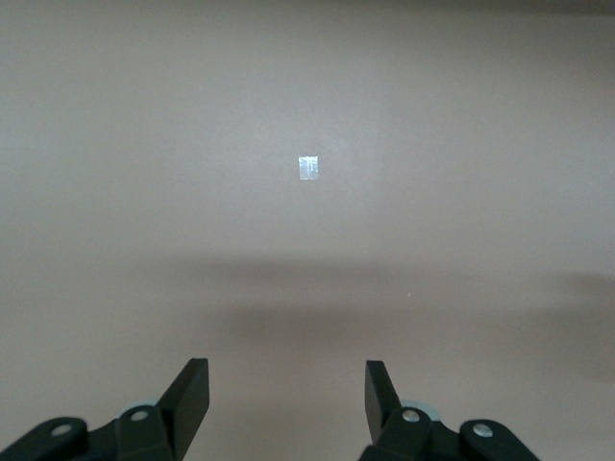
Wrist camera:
Question: Tell me how far into the scene the point at (212, 201) sits, measured from the camera. In m, please.
Answer: 0.504 meters.

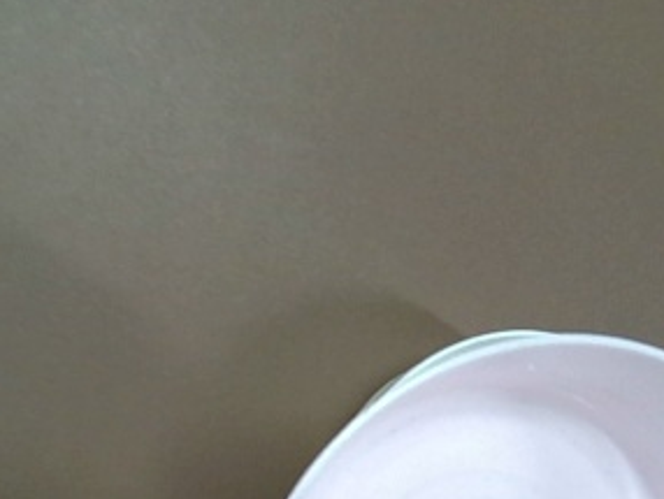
Question: Tell me how far into the scene the point at (655, 356) sits, measured from the camera. In m, please.
Answer: 0.166 meters.

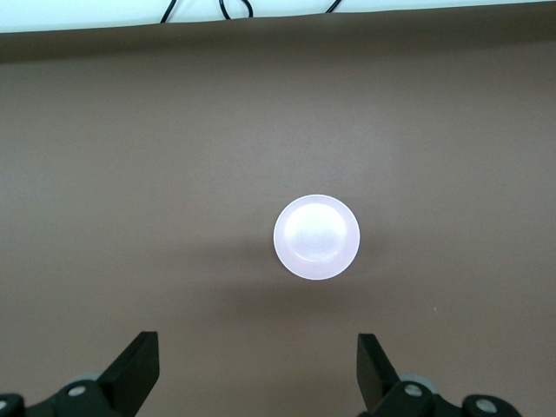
Question: Tell me how far into the scene the point at (144, 373) sits, measured from the camera. In m, please.
Answer: 0.135 meters.

